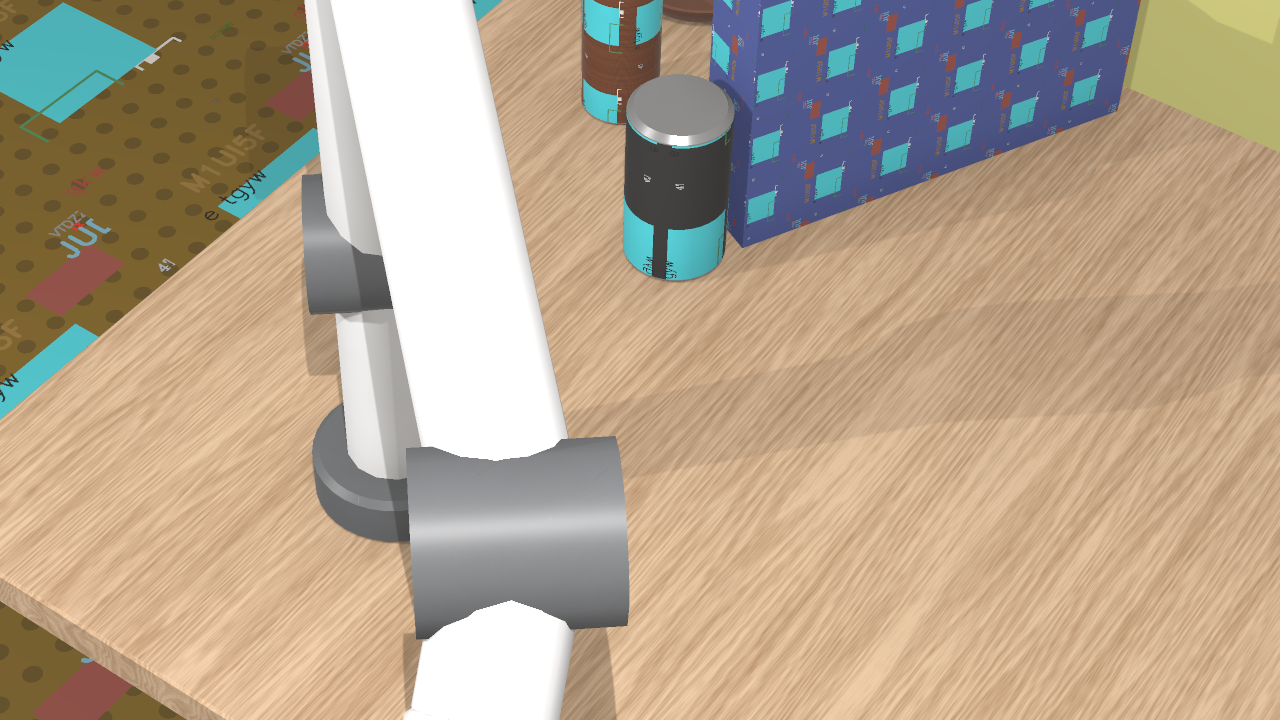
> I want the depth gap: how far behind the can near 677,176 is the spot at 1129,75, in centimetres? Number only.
62
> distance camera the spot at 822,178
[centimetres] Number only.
160
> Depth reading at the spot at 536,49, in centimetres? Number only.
174
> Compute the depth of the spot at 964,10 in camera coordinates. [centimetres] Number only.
156
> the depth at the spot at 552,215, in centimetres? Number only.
162
